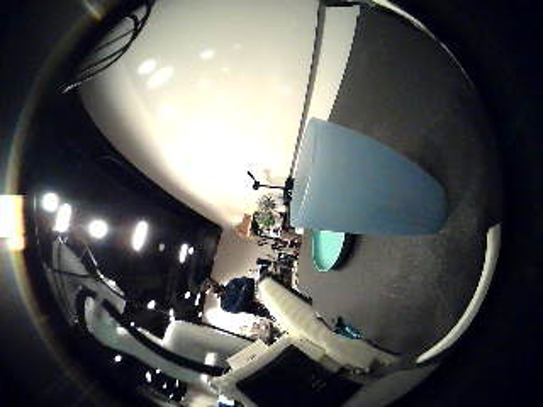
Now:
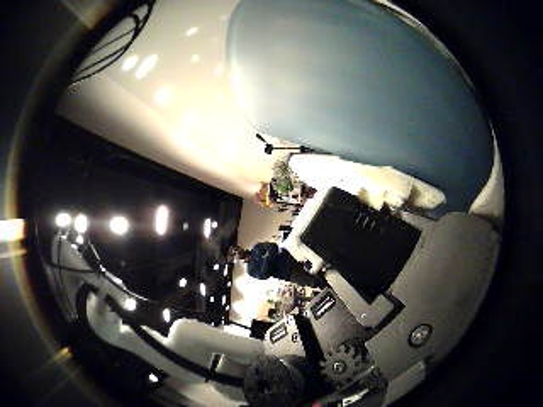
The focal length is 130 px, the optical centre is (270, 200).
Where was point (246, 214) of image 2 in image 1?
[225, 245]
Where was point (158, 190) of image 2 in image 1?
[141, 204]
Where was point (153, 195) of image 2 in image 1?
[136, 208]
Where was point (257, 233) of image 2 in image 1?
[233, 266]
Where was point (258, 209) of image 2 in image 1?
[238, 241]
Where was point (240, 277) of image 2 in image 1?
[211, 309]
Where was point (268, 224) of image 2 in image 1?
[246, 257]
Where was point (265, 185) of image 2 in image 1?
[247, 218]
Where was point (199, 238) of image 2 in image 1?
[173, 262]
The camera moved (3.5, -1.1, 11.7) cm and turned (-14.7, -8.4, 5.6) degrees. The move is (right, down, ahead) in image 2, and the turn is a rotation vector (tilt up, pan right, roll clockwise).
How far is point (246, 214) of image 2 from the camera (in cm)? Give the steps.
In image 1: (225, 245)
Lens distortion: small
Corrected for the turn = (225, 245) rotated by (14.7, 8.4, -5.6) degrees = (250, 212)
Shift in x = 250 − 246 = 4 px, too small to triangulate
Depth ≈ 591.2 cm
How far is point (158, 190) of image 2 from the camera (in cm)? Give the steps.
In image 1: (141, 204)
Lens distortion: too large to triangulate
Depth ≈ 239.4 cm
